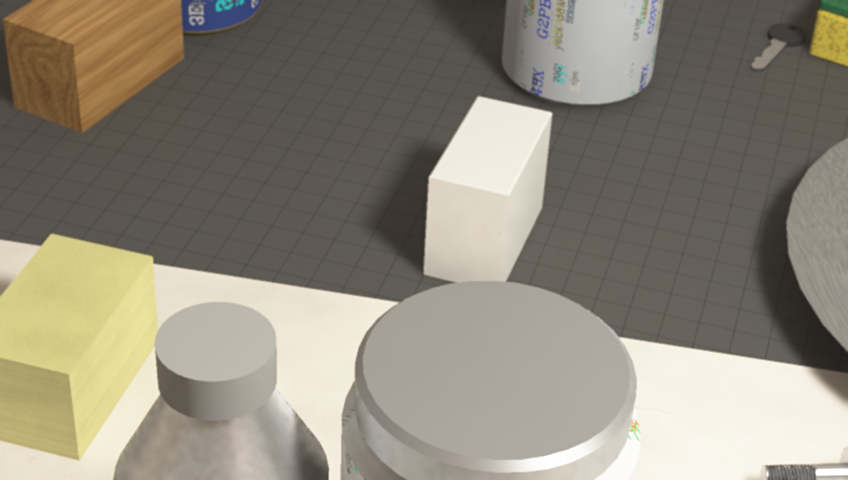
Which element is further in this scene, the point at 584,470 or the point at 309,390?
the point at 309,390

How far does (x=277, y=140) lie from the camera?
29.37 inches

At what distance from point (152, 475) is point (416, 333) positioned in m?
0.076

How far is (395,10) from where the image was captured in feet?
2.777

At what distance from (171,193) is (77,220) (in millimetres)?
43

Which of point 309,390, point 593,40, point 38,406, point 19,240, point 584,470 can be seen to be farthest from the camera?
point 593,40

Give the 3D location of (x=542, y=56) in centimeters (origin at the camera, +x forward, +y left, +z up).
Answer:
(76.2, -5.6, 8.6)

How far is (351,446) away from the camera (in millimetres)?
406

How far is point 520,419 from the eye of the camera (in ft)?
1.276

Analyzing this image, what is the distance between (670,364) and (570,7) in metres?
0.191

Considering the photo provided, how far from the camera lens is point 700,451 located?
0.596m

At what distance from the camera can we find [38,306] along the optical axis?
58.1cm

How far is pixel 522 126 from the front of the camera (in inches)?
26.43

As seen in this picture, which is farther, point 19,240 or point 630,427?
point 19,240

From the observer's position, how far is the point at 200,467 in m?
0.403

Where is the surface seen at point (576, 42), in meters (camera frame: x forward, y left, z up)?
(0.751, -0.071, 0.091)

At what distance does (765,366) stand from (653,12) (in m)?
0.200
